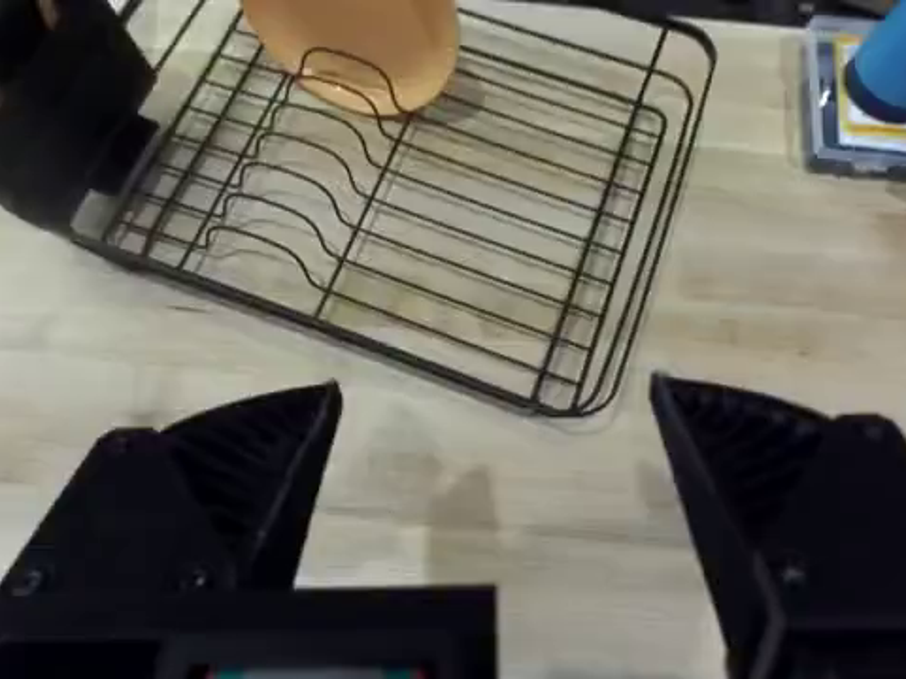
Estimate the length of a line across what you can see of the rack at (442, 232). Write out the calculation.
Physical span: about 40.4 cm
Edges: (196, 81), (665, 237)
Span in pixels = sqrt((665 - 196)^2 + (237 - 81)^2) = 494 px
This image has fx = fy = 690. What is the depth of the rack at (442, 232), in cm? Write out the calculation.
Depth = focal length * physical span / span in pixels = 690 * 40.4 / 494 = 56.4 cm
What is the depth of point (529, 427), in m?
0.490
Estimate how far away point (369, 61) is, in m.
0.538
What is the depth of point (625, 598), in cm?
45.5
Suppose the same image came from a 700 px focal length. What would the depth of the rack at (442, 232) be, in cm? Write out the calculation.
Depth = focal length * physical span / span in pixels = 700 * 40.4 / 494 = 57.2 cm
